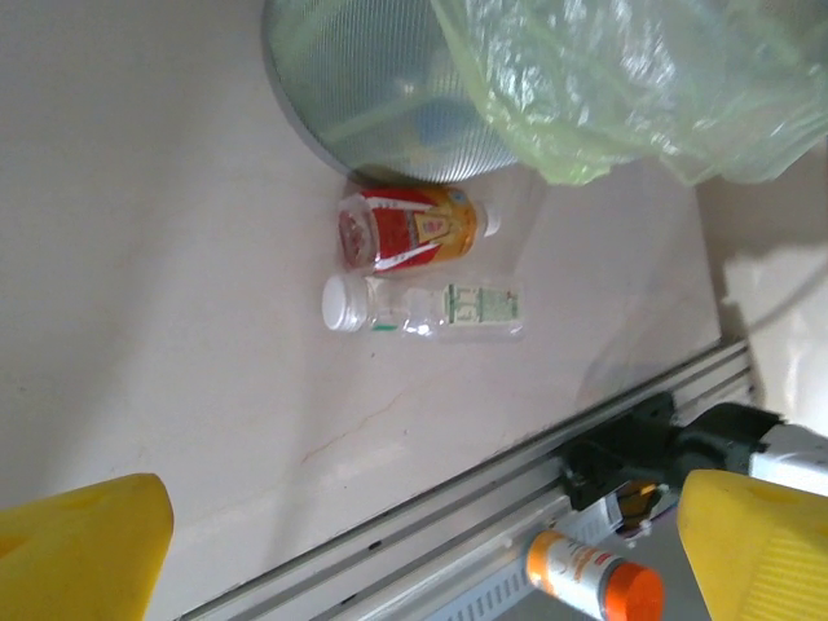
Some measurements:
<question>Between the white cap seen at (346, 290) and the white-capped bottle seen at (435, 307), which one is actually smaller?</question>
<answer>the white cap</answer>
<question>Looking at this image, is the red-labelled bottle seen at (404, 227) too wide for a gripper whose fingers open to 5 inches? (yes/no)</question>
<answer>no</answer>
<question>From the red-labelled bottle seen at (404, 227), in which camera directions and by how much does the white cap seen at (346, 290) lie? Left/right, up/down, forward/back please. (Unit: inches) Round it.</question>
<answer>left 2 inches, down 2 inches, back 0 inches</answer>
